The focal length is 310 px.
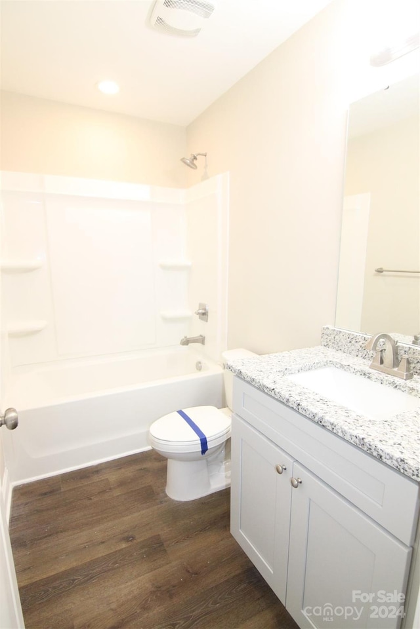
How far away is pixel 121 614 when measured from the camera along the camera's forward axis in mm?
1210

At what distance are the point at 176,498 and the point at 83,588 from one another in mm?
590

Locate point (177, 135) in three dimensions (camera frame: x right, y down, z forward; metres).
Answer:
(-0.30, -1.63, 2.83)

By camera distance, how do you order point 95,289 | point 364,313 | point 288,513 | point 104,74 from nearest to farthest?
1. point 288,513
2. point 364,313
3. point 104,74
4. point 95,289

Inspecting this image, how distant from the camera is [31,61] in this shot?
6.09ft

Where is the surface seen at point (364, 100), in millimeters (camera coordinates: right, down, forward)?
(646, -896, 1300)

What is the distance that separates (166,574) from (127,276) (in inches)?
83.9

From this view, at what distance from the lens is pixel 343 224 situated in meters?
1.44

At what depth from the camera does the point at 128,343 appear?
9.48 feet

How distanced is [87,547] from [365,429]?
146cm

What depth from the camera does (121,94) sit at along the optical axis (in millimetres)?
2236

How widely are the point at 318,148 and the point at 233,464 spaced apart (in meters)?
1.55

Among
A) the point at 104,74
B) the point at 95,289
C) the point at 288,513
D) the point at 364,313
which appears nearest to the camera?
the point at 288,513

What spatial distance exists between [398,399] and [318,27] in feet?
5.60

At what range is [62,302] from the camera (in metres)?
2.56

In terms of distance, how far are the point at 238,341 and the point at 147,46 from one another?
1.87 metres

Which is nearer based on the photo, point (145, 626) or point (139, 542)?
point (145, 626)

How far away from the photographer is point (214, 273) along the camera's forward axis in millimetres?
2514

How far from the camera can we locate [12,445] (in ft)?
6.11

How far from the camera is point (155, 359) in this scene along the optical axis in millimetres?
2938

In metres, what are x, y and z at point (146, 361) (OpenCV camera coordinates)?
(-0.59, 0.44, 2.90)

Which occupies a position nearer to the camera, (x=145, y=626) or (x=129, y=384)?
(x=145, y=626)
